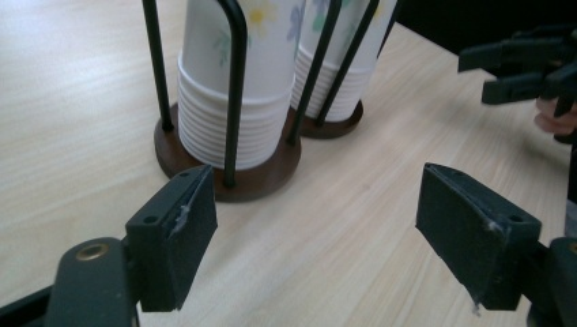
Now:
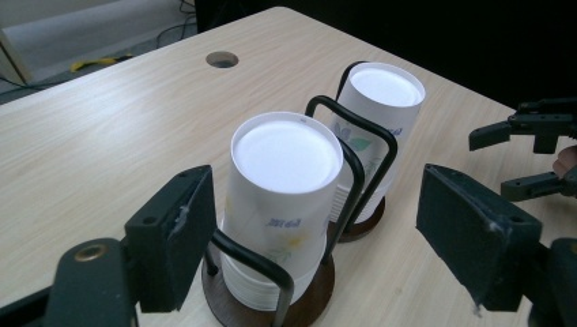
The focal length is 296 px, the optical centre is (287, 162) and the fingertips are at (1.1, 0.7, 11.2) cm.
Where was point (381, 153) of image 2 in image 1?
[361, 12]
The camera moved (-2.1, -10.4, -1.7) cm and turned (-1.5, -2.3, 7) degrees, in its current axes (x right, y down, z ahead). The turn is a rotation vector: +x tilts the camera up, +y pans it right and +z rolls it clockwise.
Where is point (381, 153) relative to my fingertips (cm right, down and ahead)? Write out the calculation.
Match in image 1: (361, 12)
Lens distortion: small
Corrected for the turn = (361, 12) rotated by (1.5, 2.3, -7) degrees = (355, -8)
Parallax in y = -8 - 153 = -161 px
Pixels from centre = -8 - 162 = -170 px
Depth = (focal length * move down - pixels from centre * move ahead) / parallax = (296 * (-10.4) - (-170) * (-1.7)) / (-161) = (-3078.4 - 289) / (-161) = -3367.4 / (-161) = 20.9 cm
Right of the camera = (x - centre x) * depth / focal length = (381 - 287) * 20.9 / 296 = 6.6 cm
Down from the camera = (y - centre y) * depth / focal length = (153 - 162) * 20.9 / 296 = -0.6 cm
From the fingertips = (right, down, depth) - fingertips = (6.6, -0.6, 20.9) - (1.1, 0.7, 11.2) = (5.5, -1.3, 9.7) cm
If I closed now, would that point be between the fingertips? no
